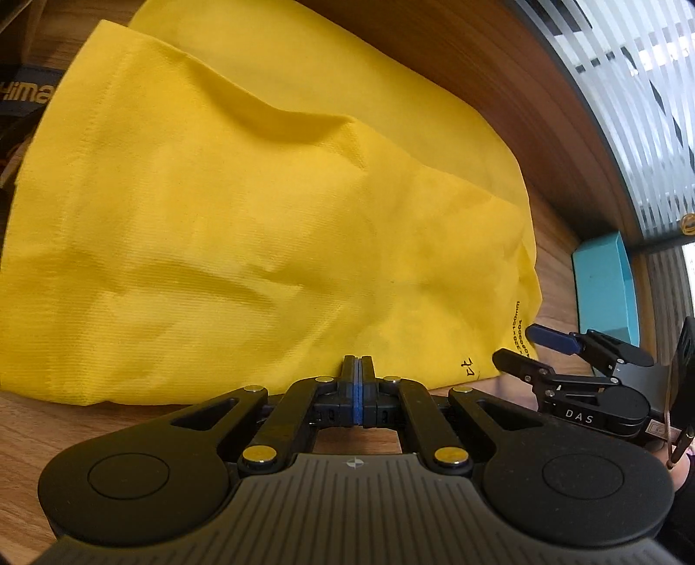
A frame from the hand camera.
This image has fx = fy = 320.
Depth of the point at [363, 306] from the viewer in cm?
15.5 cm

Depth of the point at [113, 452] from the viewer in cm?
4.9 cm

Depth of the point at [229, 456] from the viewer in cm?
6.4 cm

